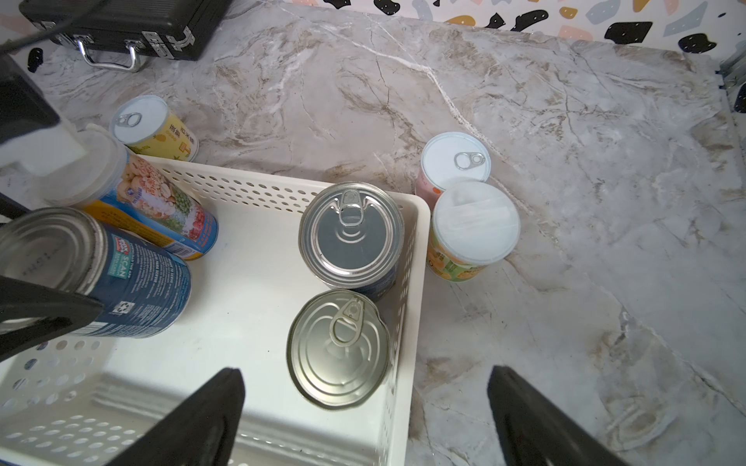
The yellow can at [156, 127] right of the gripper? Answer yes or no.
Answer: No
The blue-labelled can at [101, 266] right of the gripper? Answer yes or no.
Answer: No
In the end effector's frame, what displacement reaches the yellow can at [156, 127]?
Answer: Left by 268 millimeters, up by 51 millimeters, forward by 283 millimeters
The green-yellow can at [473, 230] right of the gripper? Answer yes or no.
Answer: Yes
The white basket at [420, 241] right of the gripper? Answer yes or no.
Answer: Yes
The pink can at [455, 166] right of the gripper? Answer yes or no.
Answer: Yes
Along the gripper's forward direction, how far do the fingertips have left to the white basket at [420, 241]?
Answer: 140 millimeters
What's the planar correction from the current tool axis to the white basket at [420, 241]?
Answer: Right by 45 millimeters, down by 22 millimeters
